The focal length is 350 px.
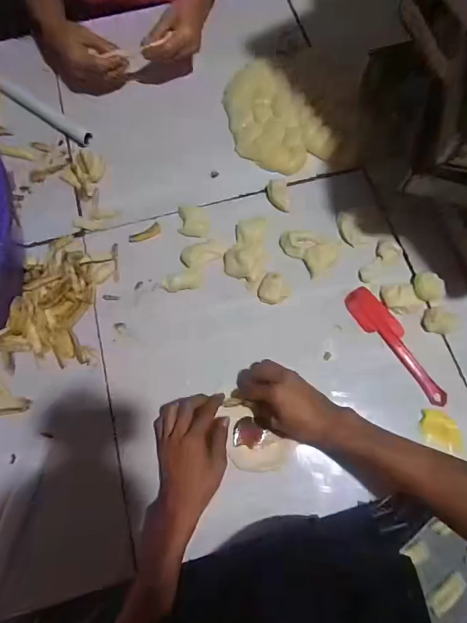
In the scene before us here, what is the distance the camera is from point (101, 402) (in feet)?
1.662

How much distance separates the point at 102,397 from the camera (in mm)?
508

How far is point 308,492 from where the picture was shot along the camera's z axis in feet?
1.520

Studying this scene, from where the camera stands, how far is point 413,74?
533 mm

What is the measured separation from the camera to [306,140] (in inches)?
24.30

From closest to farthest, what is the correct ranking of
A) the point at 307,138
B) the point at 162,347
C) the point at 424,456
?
the point at 424,456, the point at 162,347, the point at 307,138

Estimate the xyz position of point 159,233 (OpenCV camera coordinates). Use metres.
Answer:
(-0.122, -0.128, 0.582)

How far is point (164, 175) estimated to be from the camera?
627 mm

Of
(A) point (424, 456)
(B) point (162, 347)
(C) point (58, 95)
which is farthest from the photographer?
(C) point (58, 95)

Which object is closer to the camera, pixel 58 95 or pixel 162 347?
pixel 162 347

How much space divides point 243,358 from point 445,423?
0.292 meters

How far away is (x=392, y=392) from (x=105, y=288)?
45.7 cm

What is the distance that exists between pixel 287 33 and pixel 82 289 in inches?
26.07

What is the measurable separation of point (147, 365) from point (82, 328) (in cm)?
11.3

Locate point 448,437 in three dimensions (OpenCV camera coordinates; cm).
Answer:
(29.1, 17.0, 47.9)

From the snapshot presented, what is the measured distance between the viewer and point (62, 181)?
61.6 cm

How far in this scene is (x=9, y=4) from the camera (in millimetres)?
703

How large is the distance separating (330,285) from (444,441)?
0.871ft

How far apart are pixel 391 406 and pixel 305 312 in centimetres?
18.0

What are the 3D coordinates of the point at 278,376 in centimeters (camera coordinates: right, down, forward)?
(5.7, 8.4, 45.5)

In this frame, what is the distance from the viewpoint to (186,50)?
629mm

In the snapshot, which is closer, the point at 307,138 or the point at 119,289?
the point at 119,289
